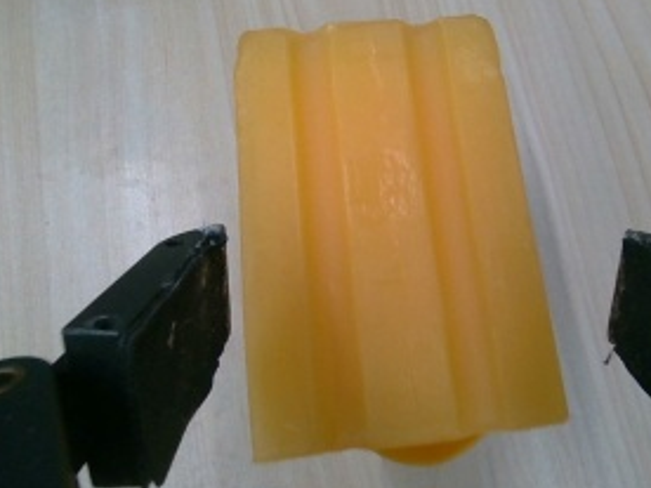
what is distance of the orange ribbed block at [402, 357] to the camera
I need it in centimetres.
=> Looks like 11cm.
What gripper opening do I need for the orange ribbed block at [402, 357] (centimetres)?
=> 7cm, roughly.
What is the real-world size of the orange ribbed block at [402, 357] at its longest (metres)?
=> around 0.12m
